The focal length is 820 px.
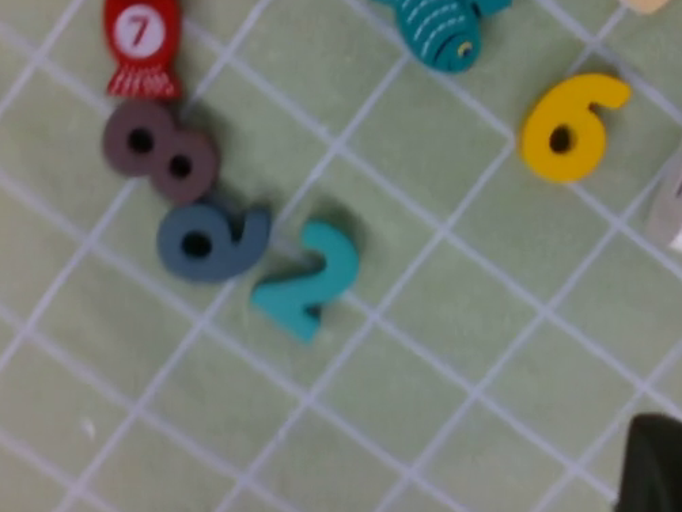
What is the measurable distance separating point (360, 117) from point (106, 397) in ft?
0.483

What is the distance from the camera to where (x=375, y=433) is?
33.2 cm

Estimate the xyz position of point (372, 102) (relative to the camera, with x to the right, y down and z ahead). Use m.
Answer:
(0.012, -0.057, 0.301)

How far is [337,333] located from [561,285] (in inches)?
3.52

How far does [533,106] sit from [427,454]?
5.69 inches

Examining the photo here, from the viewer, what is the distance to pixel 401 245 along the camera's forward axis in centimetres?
31.3

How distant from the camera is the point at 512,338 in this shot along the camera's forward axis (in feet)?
1.064

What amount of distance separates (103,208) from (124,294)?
34 millimetres

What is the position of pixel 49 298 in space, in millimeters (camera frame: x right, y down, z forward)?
(-110, 16, 314)

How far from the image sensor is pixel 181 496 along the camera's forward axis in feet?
1.101

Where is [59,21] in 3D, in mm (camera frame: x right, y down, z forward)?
(-99, -83, 291)

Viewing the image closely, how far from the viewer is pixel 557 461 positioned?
0.338m

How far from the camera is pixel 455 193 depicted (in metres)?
0.309

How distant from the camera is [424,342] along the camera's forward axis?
1.062 ft

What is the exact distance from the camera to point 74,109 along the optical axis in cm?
29.7

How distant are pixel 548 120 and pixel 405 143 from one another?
0.170ft

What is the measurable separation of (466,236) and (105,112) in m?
0.141

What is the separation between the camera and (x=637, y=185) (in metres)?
0.312
